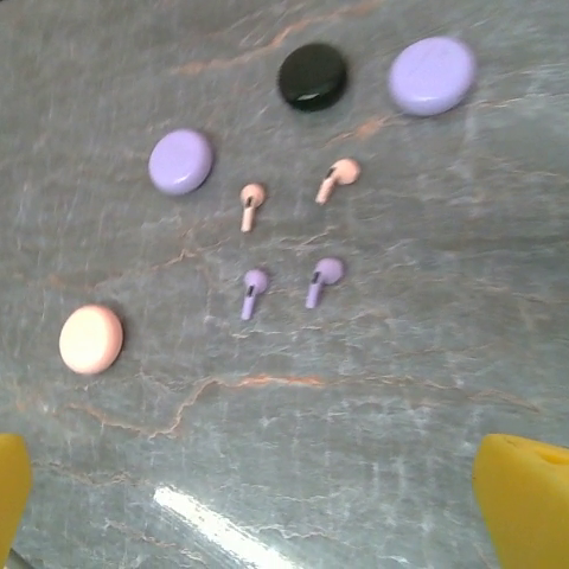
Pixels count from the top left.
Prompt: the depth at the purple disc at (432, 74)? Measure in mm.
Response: Looks like 275 mm.

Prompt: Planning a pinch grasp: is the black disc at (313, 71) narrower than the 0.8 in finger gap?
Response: no

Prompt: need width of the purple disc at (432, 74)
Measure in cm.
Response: Approximately 4.9 cm.

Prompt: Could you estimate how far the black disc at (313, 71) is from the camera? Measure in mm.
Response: Its depth is about 310 mm.

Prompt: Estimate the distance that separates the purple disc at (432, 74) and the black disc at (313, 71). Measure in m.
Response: 0.077 m or so.

